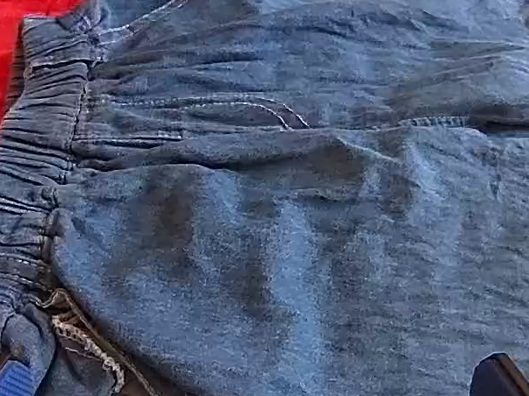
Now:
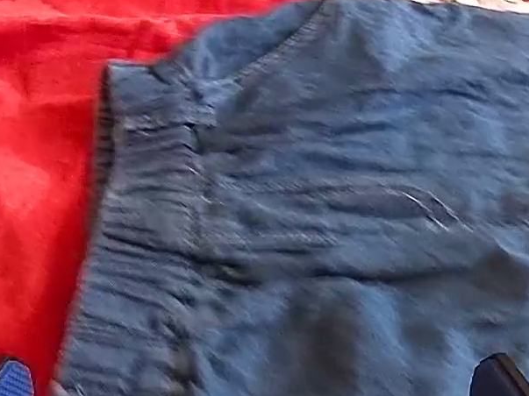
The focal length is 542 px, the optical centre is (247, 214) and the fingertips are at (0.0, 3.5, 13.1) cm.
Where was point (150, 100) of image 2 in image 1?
[54, 44]
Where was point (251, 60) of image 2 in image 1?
[144, 12]
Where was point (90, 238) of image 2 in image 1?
out of view
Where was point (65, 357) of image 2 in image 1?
out of view
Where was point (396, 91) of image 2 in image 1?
[262, 27]
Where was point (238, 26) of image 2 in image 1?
out of view
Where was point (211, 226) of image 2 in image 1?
[88, 128]
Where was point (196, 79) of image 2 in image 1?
[94, 27]
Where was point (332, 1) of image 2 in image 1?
out of view
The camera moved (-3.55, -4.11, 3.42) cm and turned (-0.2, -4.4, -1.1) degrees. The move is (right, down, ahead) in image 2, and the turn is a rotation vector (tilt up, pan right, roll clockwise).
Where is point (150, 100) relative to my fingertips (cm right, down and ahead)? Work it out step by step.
Match in image 1: (54, 44)
Lens distortion: too large to triangulate
Estimated depth ≈ 23.2 cm
Right of the camera ≈ -4.3 cm
Down from the camera ≈ -5.0 cm
Offset = (right, down, depth) - fingertips = (-4.3, -5.0, 23.2) - (0.0, 3.5, 13.1) = (-4.3, -8.5, 10.1) cm
Between the fingers? no
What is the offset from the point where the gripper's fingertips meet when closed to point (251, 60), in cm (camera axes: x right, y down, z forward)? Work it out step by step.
Match in image 1: (144, 12)
Lens distortion: too large to triangulate
Estimated depth ≈ 25.4 cm
Right of the camera ≈ 0.2 cm
Down from the camera ≈ -7.4 cm
Offset = (right, down, depth) - fingertips = (0.2, -7.4, 25.4) - (0.0, 3.5, 13.1) = (0.2, -10.9, 12.3) cm
Between the fingers? no
